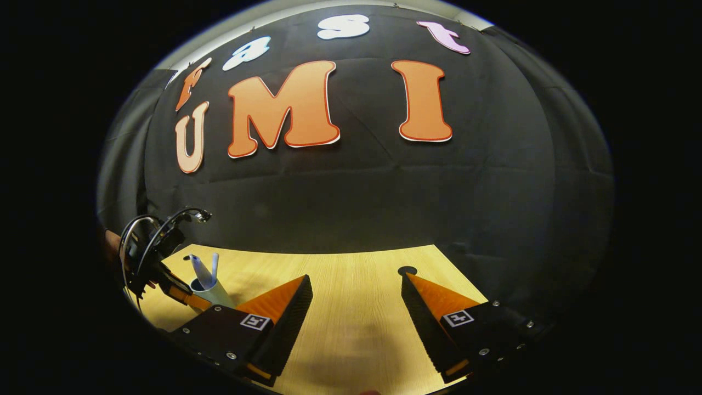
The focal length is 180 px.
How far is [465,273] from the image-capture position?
0.489 m

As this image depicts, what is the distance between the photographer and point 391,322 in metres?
0.231

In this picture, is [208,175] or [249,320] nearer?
[249,320]

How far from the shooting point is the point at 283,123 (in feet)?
1.324

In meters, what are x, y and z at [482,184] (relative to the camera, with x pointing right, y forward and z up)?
(0.388, 0.422, 0.064)

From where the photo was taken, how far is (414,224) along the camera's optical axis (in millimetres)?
493

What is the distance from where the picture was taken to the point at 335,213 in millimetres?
495

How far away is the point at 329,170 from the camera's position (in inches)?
17.75

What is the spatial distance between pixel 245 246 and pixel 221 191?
0.249 m

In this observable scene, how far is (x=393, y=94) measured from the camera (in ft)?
1.190

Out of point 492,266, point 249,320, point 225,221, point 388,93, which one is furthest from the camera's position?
point 225,221

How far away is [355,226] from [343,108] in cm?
36.8

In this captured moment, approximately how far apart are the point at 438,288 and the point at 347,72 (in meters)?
0.528

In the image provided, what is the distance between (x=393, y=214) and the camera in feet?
1.591

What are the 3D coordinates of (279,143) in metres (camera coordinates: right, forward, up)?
(-0.199, 0.428, 0.184)

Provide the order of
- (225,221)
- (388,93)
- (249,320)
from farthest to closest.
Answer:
1. (225,221)
2. (388,93)
3. (249,320)

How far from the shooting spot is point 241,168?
18.11 inches

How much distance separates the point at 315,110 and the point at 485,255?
72.6 cm

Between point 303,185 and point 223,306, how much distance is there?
0.427 m

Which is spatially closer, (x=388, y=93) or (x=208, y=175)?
(x=388, y=93)

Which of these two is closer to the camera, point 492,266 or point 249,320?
point 249,320

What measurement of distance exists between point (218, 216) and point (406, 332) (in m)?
0.706

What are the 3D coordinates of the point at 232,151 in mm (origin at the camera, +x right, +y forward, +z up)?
(-375, 439, 182)
